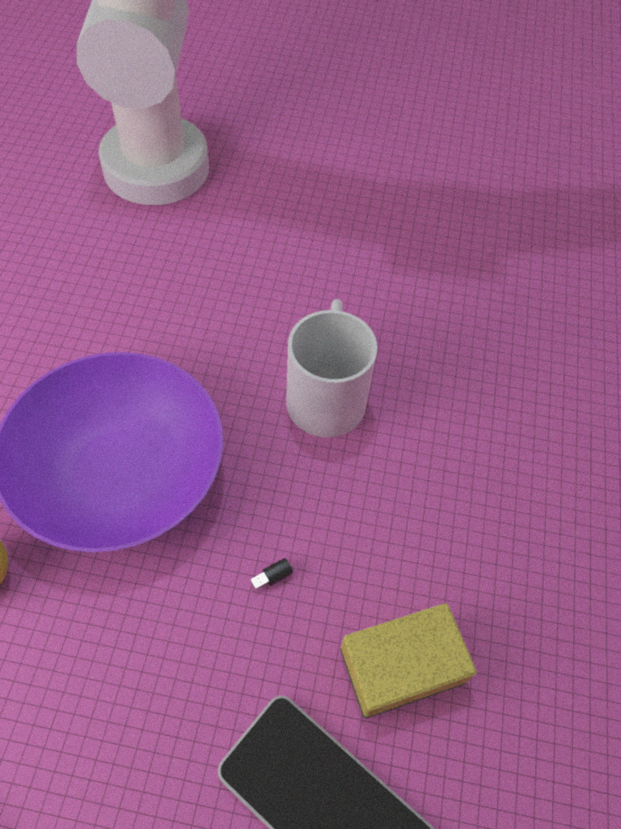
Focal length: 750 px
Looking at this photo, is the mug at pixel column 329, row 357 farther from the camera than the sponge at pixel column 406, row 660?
yes

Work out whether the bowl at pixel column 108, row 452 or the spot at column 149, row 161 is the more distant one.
the spot at column 149, row 161

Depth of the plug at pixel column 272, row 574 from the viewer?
61.0 centimeters

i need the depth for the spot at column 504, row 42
103.0 centimeters

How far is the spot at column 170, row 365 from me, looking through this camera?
66.9 centimeters

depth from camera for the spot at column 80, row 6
102.9 centimeters

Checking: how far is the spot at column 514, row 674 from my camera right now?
59.0 centimeters

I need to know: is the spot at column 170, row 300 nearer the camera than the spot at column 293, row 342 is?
no

